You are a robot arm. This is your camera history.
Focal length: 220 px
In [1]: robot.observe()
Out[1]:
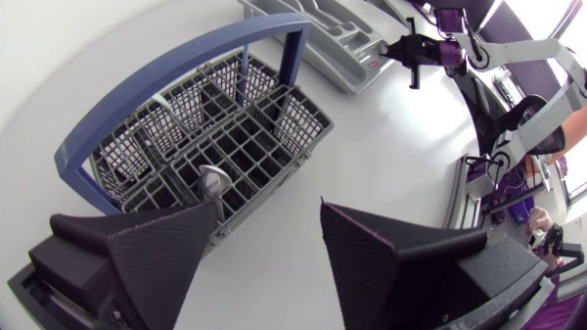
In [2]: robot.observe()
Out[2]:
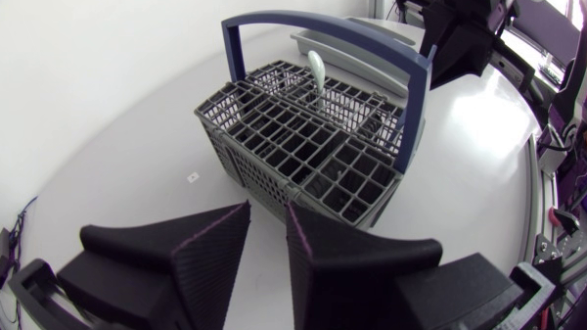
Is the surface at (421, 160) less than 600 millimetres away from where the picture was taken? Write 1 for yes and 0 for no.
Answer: 1
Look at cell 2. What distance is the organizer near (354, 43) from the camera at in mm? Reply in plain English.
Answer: It's about 118 millimetres away.
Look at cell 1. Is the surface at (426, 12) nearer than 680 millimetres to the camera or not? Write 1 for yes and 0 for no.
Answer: 0
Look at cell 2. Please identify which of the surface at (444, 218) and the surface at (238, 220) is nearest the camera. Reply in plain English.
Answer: The surface at (238, 220) is nearer the lens.
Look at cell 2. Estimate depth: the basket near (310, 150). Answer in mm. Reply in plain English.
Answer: Its depth is about 191 millimetres.
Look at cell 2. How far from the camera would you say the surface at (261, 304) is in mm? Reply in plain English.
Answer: That's 211 millimetres.
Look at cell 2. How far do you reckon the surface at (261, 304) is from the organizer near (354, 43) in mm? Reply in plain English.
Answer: Roughly 258 millimetres.
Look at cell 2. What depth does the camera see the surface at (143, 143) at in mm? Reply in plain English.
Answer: About 389 millimetres from the camera.
